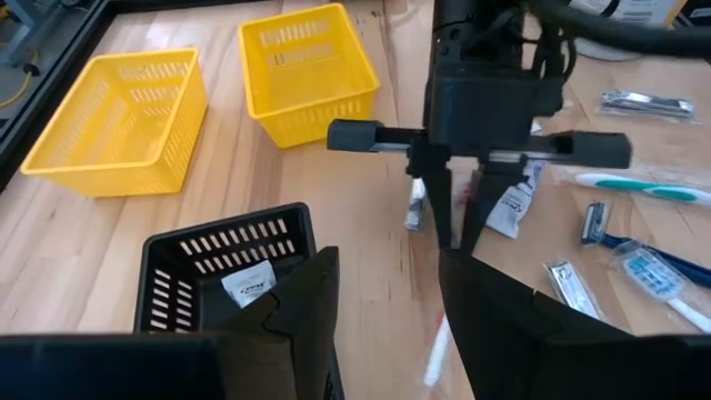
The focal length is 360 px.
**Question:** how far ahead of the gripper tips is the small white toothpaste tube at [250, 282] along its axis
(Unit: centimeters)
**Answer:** About 12.6 cm.

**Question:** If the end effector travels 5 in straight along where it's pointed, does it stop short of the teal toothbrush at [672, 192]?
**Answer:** Yes.

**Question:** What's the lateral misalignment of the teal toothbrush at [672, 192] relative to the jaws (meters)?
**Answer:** Right by 0.239 m.

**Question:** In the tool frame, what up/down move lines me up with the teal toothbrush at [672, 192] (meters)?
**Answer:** Down by 0.033 m.

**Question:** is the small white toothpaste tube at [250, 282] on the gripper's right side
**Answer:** No.

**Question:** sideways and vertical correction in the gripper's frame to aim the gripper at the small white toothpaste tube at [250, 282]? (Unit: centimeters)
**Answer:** Left by 8.8 cm, then down by 8.6 cm.

